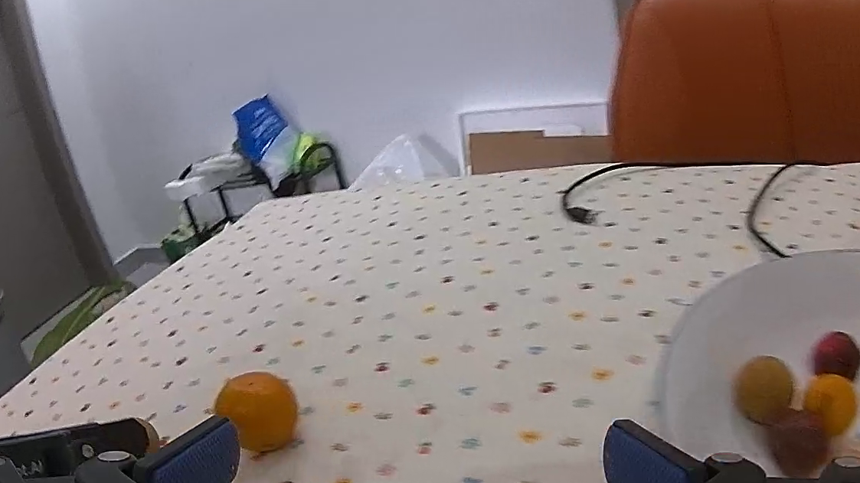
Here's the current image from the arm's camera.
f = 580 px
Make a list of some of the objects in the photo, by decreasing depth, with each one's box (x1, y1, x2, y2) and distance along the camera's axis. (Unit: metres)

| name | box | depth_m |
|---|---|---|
| blue plastic bag | [234, 96, 299, 188] | 1.846 |
| cardboard box | [468, 131, 613, 175] | 1.677 |
| orange fruit | [214, 372, 299, 452] | 0.244 |
| small yellow fruit | [733, 356, 794, 424] | 0.185 |
| orange fruit | [803, 374, 858, 437] | 0.169 |
| dark red fruit | [764, 409, 829, 478] | 0.161 |

